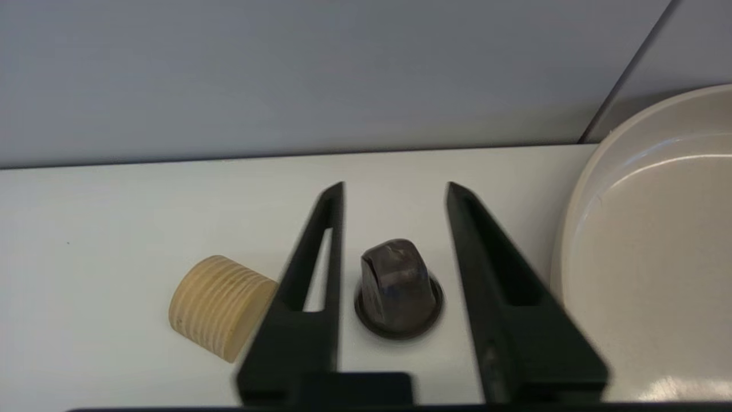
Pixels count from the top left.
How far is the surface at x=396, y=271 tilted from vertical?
75 deg
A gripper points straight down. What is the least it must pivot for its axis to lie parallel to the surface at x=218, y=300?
79 deg
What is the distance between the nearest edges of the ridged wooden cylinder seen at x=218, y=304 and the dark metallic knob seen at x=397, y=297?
3 cm
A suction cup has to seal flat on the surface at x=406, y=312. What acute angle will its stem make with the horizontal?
36 deg
